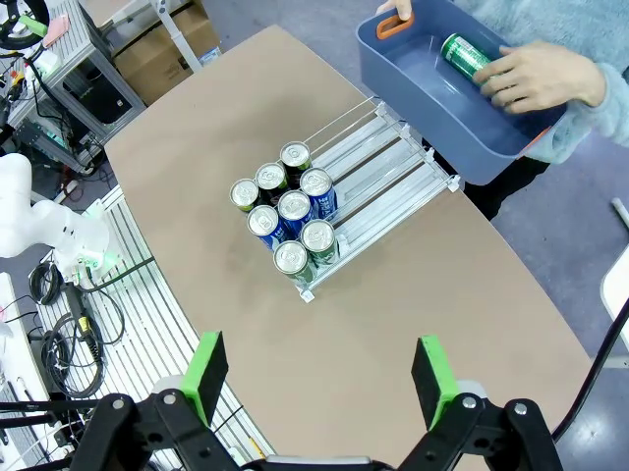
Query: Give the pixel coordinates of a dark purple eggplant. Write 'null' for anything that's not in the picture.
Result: null
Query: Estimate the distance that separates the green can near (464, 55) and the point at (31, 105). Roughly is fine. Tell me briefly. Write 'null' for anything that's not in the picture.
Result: My estimate is 1821 millimetres.
